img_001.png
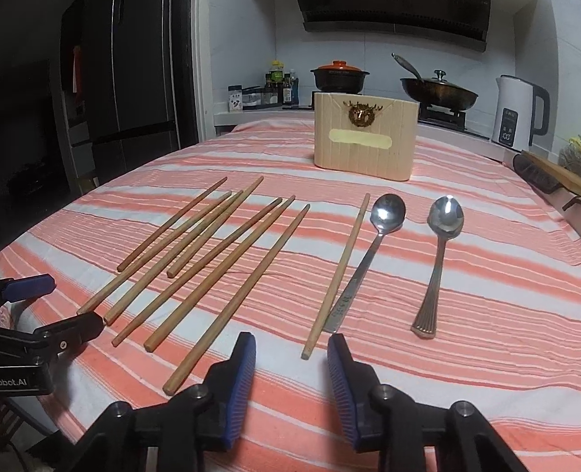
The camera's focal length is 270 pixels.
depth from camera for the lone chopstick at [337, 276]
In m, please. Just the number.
0.194
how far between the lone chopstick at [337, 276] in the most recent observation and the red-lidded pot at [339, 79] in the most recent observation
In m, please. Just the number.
1.030
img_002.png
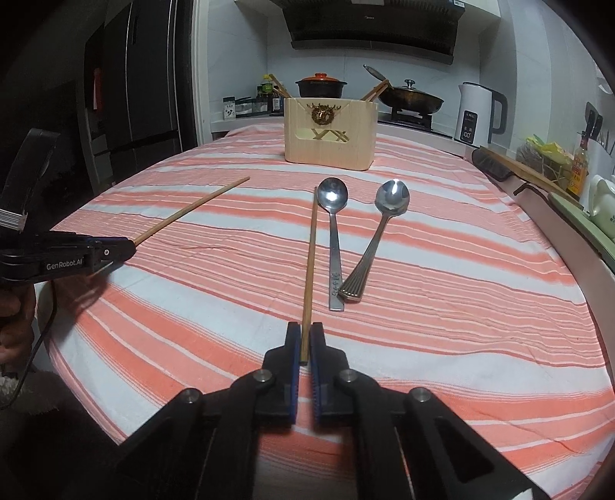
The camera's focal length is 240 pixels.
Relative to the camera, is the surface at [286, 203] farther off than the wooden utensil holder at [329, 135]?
no
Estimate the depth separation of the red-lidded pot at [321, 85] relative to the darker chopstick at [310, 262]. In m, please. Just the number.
0.657
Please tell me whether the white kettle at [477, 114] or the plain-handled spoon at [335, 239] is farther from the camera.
white kettle
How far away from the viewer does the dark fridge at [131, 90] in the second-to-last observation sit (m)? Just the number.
1.000
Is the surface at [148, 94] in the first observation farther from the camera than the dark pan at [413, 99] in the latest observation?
yes
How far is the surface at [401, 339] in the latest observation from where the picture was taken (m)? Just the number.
0.123
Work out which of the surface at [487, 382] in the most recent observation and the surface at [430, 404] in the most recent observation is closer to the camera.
surface at [430, 404] in the most recent observation
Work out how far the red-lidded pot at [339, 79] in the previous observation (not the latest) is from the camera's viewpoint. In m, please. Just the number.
0.960
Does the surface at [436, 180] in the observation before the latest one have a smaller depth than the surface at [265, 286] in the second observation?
no
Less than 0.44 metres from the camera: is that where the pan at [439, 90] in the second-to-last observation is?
no
